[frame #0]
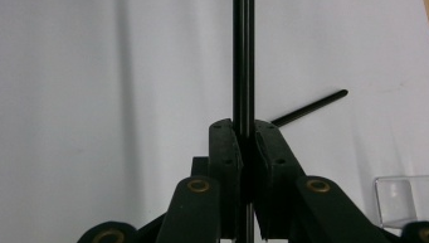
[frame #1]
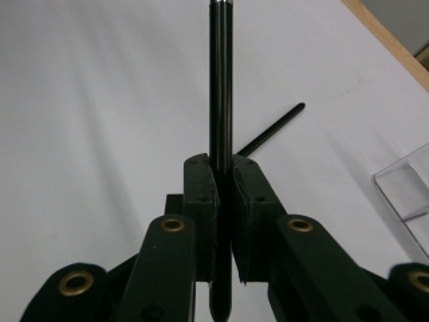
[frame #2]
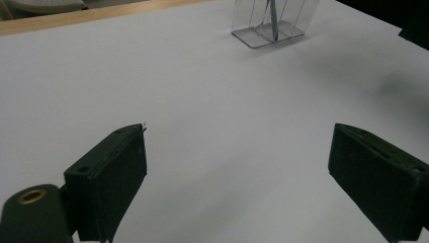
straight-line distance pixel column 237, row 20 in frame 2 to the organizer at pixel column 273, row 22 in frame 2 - 6 cm
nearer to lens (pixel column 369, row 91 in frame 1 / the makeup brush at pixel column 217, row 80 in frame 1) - the makeup brush at pixel column 217, row 80 in frame 1
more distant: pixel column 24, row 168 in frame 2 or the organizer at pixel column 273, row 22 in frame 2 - the organizer at pixel column 273, row 22 in frame 2
